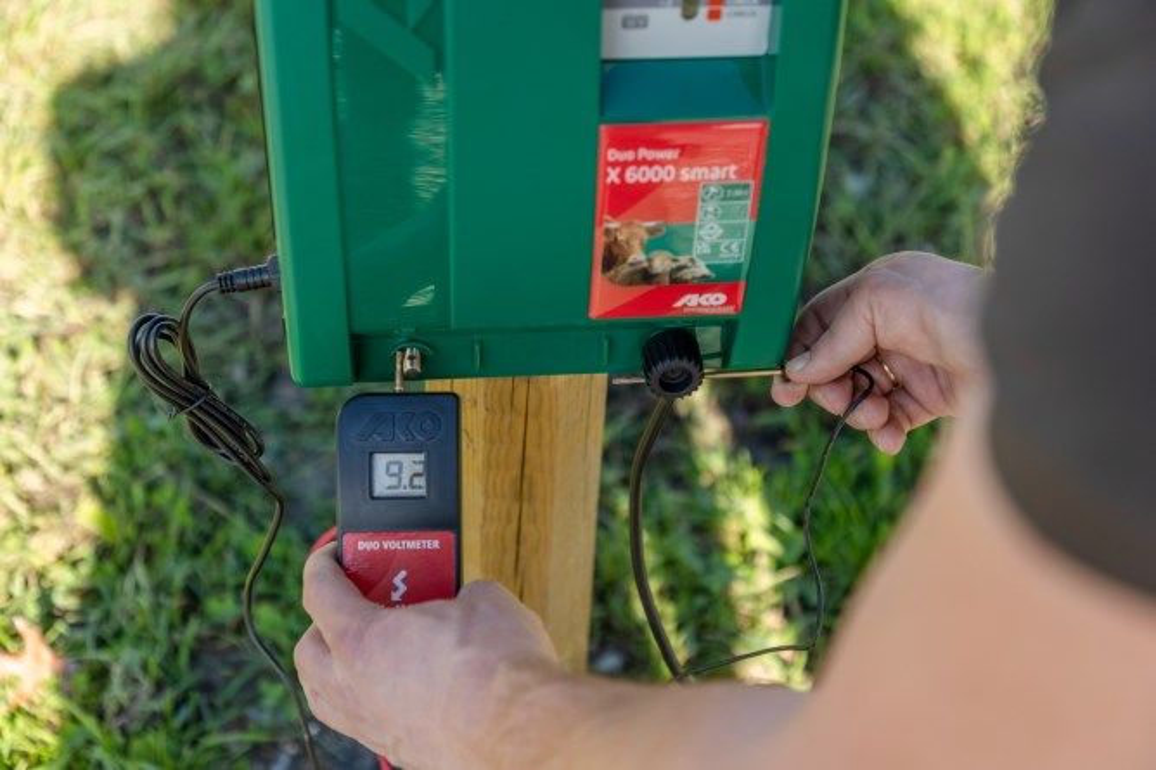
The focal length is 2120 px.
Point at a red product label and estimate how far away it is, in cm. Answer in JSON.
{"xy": [675, 217], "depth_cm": 118.7}
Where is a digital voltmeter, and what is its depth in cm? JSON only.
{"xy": [400, 495], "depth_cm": 125.0}
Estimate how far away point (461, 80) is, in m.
1.128
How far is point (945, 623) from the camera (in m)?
0.857
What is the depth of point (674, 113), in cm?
114.8
